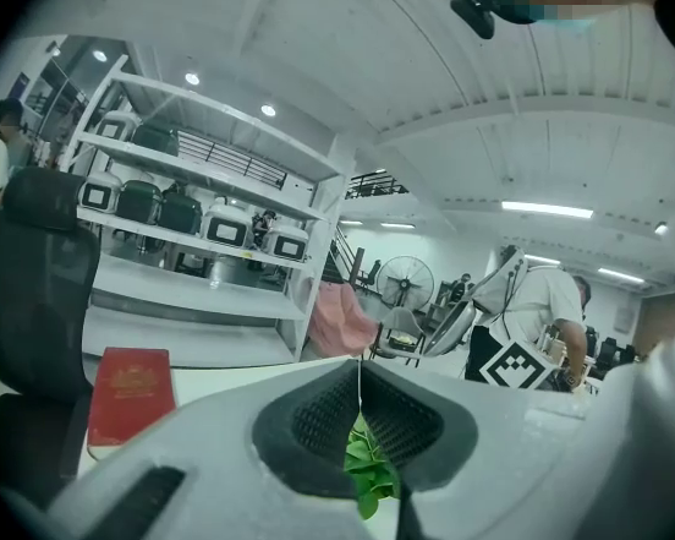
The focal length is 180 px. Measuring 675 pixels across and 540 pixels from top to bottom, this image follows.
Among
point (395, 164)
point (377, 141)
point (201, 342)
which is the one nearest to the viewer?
point (201, 342)

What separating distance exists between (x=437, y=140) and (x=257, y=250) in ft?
7.990

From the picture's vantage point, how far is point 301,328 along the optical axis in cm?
158.5

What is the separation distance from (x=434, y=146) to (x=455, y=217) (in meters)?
2.495

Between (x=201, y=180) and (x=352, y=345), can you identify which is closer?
(x=201, y=180)

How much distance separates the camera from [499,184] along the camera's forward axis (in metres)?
2.048

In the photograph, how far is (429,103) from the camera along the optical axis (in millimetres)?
1351

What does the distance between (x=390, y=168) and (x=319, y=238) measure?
169.6 cm

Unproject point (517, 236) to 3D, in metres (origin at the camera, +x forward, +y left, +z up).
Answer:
(3.358, -4.516, 0.852)

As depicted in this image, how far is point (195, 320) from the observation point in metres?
1.600

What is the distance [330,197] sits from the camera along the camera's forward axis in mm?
1656

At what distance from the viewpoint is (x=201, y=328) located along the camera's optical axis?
1.563 metres

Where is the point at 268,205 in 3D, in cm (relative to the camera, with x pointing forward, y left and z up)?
(155.5, 61.7, 56.9)

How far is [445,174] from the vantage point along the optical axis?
2.499 m

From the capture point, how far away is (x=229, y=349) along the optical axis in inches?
56.66

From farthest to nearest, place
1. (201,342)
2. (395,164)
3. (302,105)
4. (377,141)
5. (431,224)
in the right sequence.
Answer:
(431,224) → (395,164) → (377,141) → (302,105) → (201,342)

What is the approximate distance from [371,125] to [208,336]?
3.039 m

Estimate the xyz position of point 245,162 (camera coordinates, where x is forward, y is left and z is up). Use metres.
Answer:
(5.827, 3.387, 3.828)

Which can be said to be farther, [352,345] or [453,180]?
[453,180]

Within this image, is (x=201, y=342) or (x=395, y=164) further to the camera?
(x=395, y=164)

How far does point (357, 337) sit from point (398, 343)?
0.414 metres

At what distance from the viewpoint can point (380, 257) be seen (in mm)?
5823

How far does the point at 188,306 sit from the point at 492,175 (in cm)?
372.5
